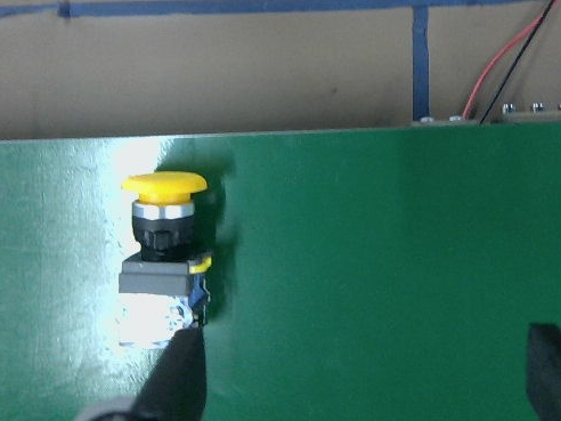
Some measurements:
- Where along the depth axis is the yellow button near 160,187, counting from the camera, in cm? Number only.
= 25.7
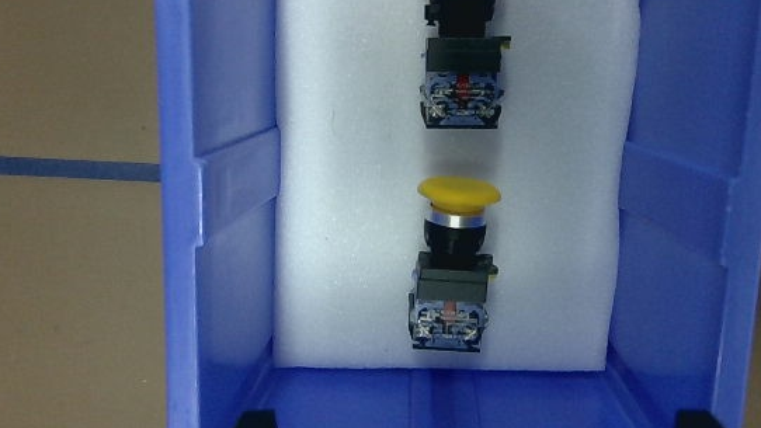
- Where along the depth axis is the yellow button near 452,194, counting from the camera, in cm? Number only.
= 29.3
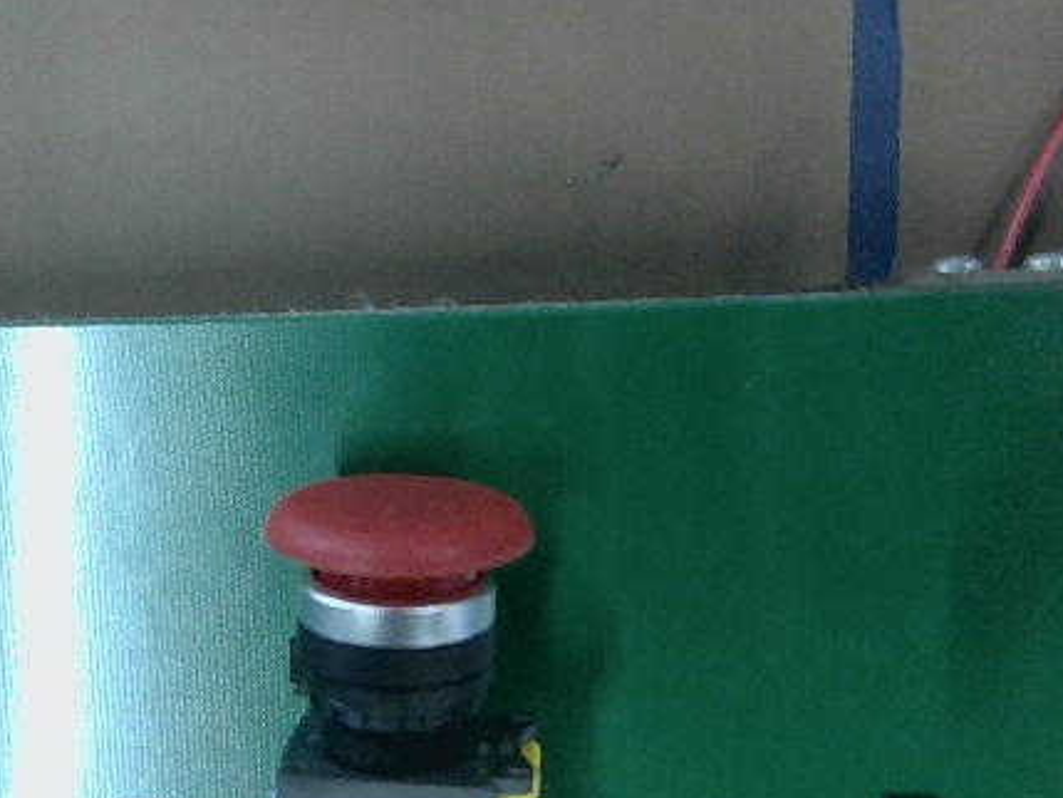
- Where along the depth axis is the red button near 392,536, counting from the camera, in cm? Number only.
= 17.0
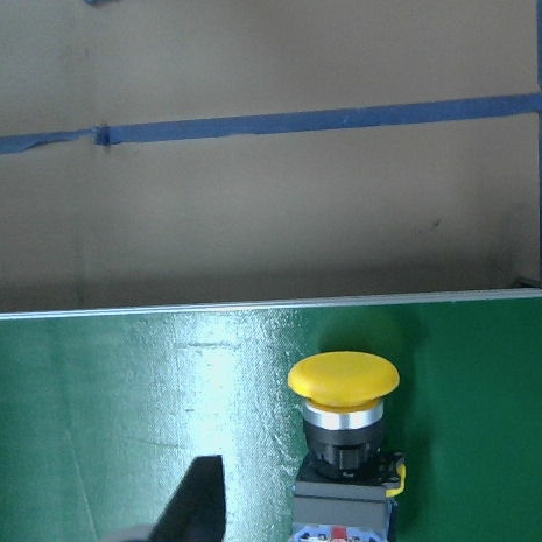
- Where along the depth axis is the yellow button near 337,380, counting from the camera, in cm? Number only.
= 19.9
